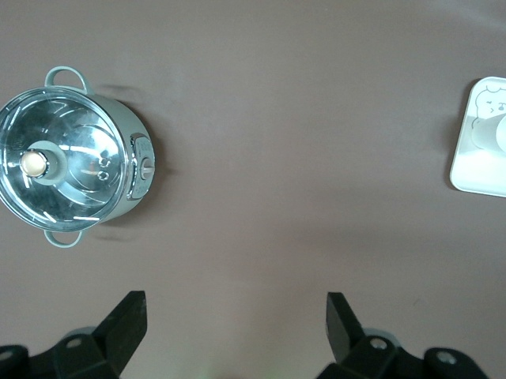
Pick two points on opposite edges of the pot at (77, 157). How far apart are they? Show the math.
True size: about 26.4 cm
Edges: (5, 204), (129, 110)
Size in the image = sqrt((129 - 5)^2 + (204 - 110)^2) = 156 px
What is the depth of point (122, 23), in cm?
59.4
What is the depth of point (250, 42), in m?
0.590
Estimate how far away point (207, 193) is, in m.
0.638
